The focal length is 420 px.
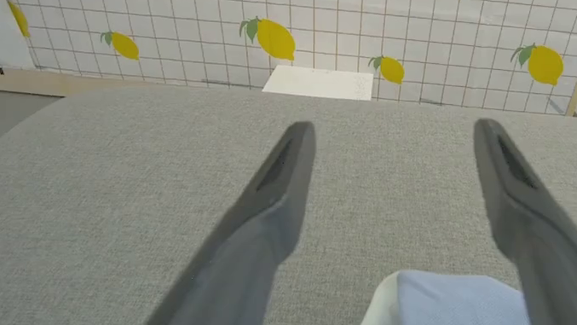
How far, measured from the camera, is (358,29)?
0.84 metres

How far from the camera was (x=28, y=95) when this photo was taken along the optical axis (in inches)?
46.49

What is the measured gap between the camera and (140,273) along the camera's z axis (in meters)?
0.26

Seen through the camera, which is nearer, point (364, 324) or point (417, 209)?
point (364, 324)

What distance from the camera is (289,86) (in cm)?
87.6

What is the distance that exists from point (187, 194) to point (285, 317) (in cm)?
12.1

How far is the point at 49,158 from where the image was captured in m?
0.37

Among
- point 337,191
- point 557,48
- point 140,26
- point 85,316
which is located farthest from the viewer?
point 140,26

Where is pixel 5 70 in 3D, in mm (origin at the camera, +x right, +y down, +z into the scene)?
(-685, -231, 1137)

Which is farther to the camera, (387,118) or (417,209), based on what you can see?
(387,118)

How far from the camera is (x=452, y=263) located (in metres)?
0.24

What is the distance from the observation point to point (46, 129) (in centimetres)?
41.2

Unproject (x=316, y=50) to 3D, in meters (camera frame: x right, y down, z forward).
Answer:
(0.059, -0.246, 0.900)

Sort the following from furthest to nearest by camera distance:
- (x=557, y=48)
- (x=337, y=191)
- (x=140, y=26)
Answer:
(x=140, y=26)
(x=557, y=48)
(x=337, y=191)

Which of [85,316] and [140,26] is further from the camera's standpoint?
[140,26]

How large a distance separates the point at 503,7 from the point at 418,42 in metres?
0.19

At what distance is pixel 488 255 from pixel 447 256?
26 millimetres

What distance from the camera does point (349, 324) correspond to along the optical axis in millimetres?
222

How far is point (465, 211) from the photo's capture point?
0.27 m

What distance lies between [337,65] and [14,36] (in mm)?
754

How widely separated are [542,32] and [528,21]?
0.04m

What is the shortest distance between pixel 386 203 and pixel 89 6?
916mm

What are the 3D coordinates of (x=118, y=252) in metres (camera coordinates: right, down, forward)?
(-0.097, 0.051, 0.275)
